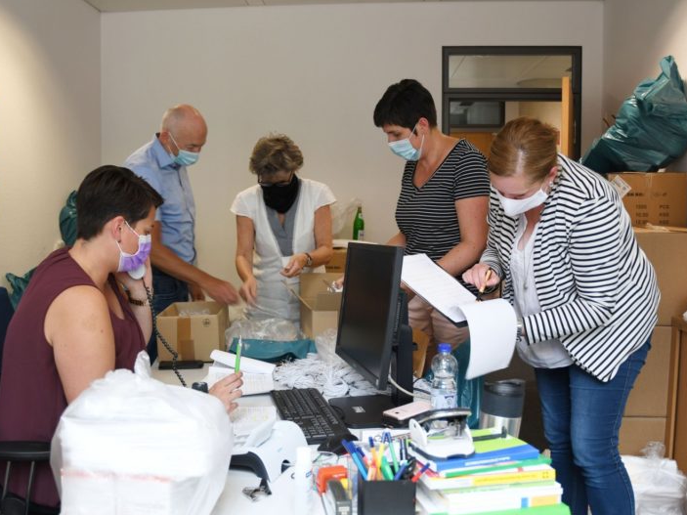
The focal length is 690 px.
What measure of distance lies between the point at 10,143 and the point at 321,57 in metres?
2.24

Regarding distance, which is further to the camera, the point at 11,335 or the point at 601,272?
the point at 601,272

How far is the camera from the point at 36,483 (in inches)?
61.7

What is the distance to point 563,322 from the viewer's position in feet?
6.14

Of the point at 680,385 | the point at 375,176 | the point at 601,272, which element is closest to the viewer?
the point at 601,272

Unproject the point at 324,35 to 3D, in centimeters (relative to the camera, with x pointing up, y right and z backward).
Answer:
(158, -14, -491)

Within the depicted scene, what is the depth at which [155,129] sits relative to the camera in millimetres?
4951

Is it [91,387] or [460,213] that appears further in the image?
[460,213]

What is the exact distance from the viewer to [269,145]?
3057mm

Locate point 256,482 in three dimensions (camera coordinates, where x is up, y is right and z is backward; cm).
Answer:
(-44, -17, -135)

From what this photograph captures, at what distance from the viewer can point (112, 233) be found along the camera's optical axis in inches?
66.0

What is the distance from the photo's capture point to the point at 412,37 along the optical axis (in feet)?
16.2

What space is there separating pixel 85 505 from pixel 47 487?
2.03 ft

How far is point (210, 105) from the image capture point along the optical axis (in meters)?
4.91

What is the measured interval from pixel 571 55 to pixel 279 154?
2883mm

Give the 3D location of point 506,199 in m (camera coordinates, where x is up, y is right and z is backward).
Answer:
(0.16, 0.44, -1.90)

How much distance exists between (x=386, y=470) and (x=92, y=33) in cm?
444

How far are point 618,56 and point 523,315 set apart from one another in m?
3.22

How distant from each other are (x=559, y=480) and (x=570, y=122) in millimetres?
2834

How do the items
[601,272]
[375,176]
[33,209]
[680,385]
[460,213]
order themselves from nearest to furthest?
[601,272] → [460,213] → [680,385] → [33,209] → [375,176]

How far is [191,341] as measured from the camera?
2.36 metres

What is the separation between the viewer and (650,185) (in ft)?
11.9
